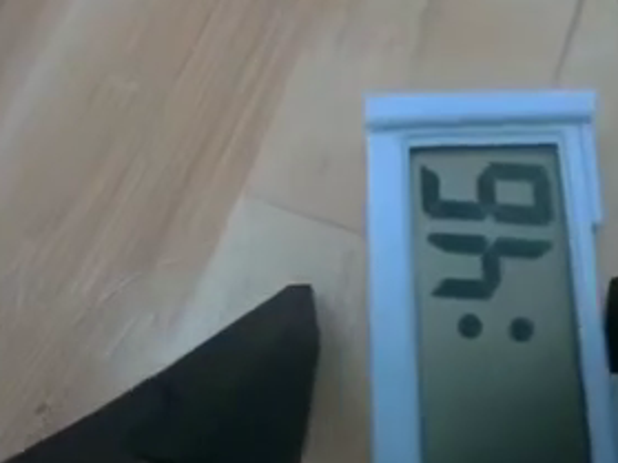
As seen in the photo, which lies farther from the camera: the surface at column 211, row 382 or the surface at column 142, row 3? surface at column 142, row 3
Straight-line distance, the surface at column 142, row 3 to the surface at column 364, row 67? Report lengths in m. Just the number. 0.038
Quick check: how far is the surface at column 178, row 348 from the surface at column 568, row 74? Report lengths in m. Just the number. 0.073
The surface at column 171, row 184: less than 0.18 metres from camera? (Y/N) Y.
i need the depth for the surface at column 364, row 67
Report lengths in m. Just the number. 0.113
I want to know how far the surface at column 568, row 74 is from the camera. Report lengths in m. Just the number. 0.109
